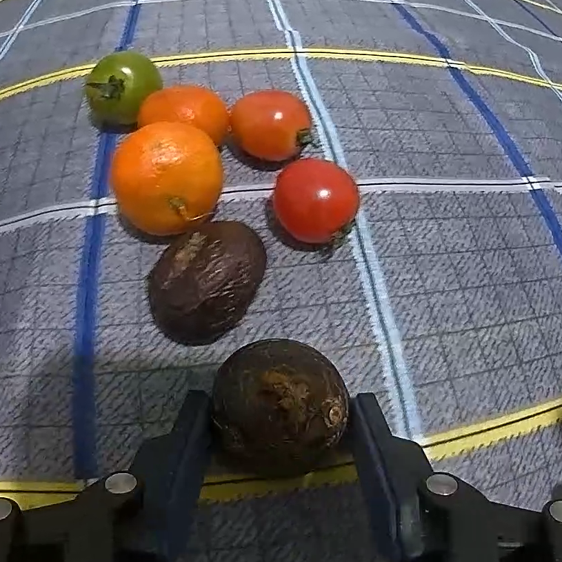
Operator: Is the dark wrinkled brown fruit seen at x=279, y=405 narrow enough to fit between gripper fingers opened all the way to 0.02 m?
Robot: No.
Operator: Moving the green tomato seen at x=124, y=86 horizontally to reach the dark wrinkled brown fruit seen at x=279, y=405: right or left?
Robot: Right.
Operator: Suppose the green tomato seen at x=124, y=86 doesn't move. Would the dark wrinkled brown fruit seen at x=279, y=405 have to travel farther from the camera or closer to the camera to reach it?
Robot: Farther.
